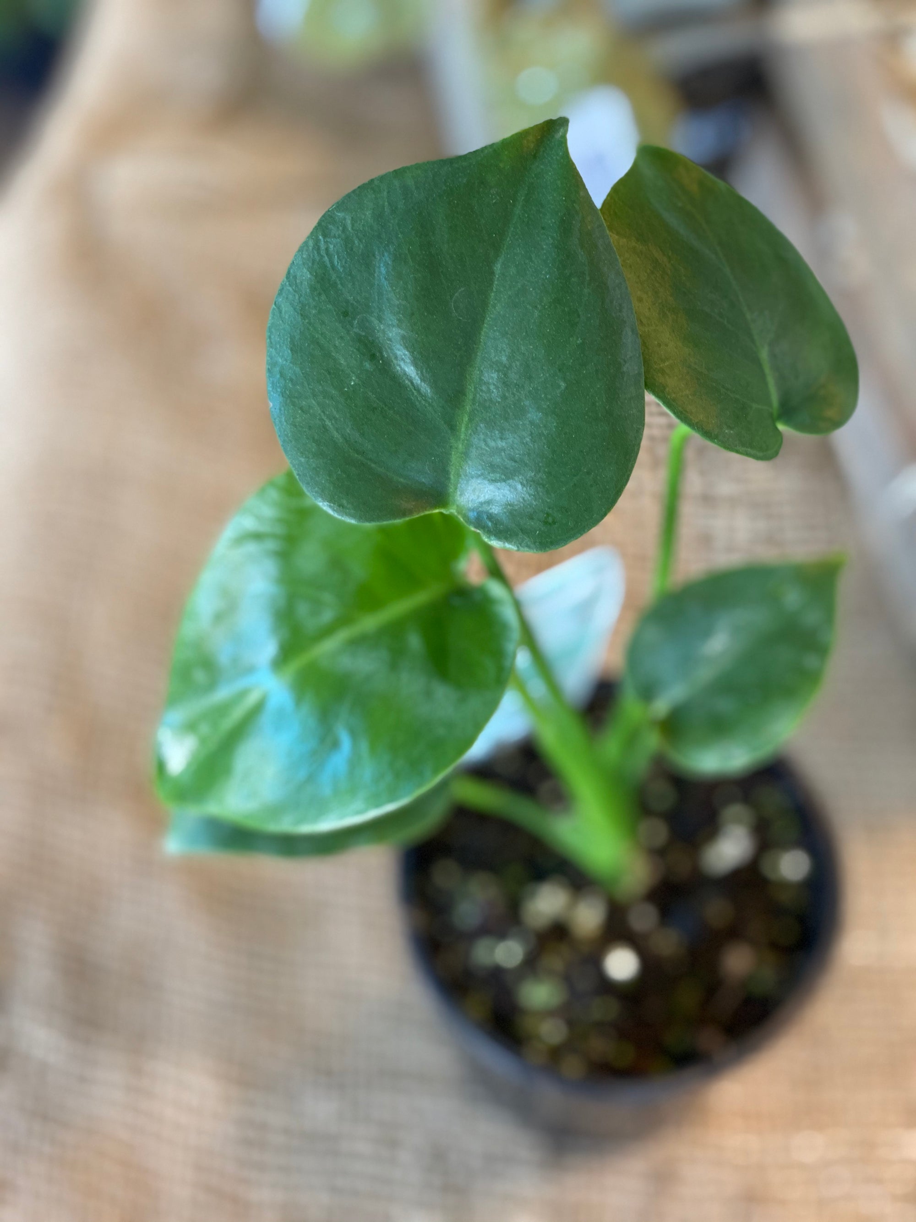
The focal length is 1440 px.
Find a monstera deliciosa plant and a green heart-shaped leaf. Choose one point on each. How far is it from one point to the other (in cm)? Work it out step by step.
Monstera deliciosa plant: pixel (480, 456), depth ≈ 25.6 cm
Green heart-shaped leaf: pixel (462, 347), depth ≈ 25.0 cm
Difference across the image ≈ 1.8 cm
Depth difference = 25.6 − 25.0 = 0.6 cm
Total distance = √(difference across the image² + depth difference²) = √(1.8² + 0.6²) = 1.9 cm
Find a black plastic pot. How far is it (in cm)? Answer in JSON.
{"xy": [621, 1090], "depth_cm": 38.4}
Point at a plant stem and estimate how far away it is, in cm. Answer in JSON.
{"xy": [574, 759], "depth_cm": 36.5}
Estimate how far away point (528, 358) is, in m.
0.247
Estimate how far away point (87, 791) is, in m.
0.475
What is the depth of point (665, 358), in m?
0.253
